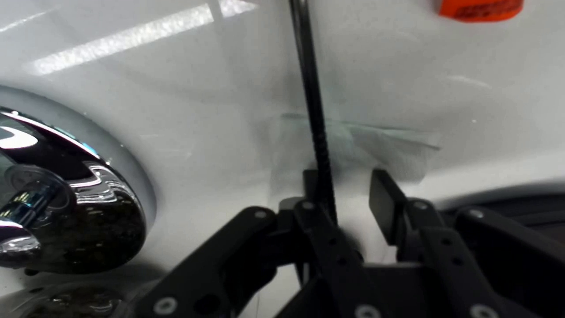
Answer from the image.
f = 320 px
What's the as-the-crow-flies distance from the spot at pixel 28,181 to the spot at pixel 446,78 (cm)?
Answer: 21.0
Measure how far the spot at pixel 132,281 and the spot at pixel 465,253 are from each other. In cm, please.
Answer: 21.0
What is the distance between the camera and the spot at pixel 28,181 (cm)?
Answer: 16.8
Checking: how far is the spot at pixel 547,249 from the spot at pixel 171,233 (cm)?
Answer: 19.2
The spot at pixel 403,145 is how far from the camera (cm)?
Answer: 16.2
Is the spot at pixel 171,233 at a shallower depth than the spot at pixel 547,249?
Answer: No
